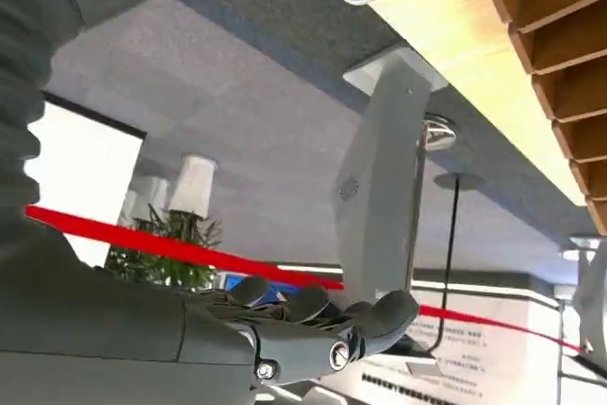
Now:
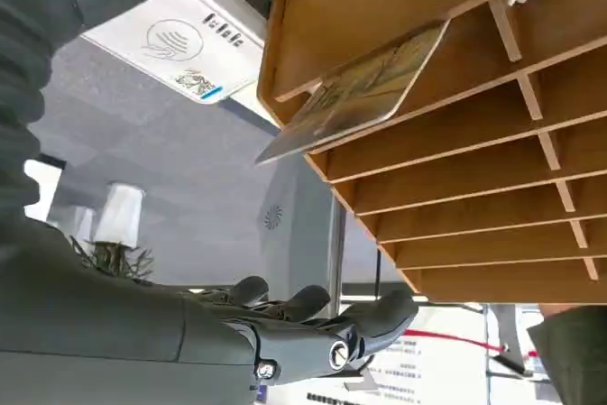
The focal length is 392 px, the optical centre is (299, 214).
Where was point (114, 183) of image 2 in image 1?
[189, 155]
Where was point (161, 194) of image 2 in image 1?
[233, 167]
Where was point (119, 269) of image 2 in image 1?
[191, 237]
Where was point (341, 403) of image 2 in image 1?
[397, 388]
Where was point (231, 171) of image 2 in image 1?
[302, 145]
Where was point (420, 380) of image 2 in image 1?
[483, 373]
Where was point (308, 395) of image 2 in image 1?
[364, 376]
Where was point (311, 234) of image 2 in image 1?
[388, 207]
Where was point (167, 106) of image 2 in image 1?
[244, 76]
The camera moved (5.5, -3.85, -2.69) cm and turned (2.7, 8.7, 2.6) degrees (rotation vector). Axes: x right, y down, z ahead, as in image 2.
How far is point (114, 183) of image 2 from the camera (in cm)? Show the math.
In image 1: (189, 155)
Lens distortion: small
With the camera's turn undone = (189, 155) rotated by (-2.7, -8.7, -2.6) degrees = (120, 178)
Disparity in x = 120 - 114 = 6 px, too small to triangulate
Depth ≈ 280.6 cm
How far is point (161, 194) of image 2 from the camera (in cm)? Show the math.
In image 1: (233, 167)
Lens distortion: small
With the camera's turn undone = (233, 167) rotated by (-2.7, -8.7, -2.6) degrees = (168, 189)
Disparity in x = 168 - 161 = 7 px, too small to triangulate
Depth ≈ 292.9 cm
